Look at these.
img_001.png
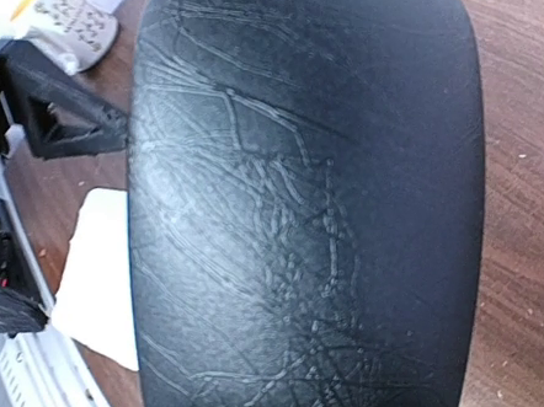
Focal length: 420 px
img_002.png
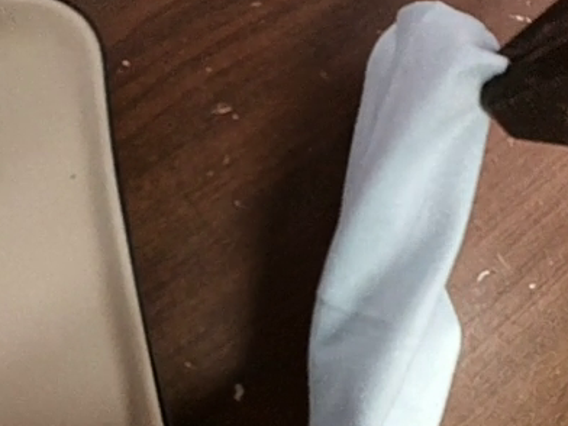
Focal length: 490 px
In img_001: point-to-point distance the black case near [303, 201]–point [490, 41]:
25.5 cm
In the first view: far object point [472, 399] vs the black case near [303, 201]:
Point [472, 399]
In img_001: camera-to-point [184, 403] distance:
6.3 cm
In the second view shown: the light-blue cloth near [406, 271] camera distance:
9.2 cm
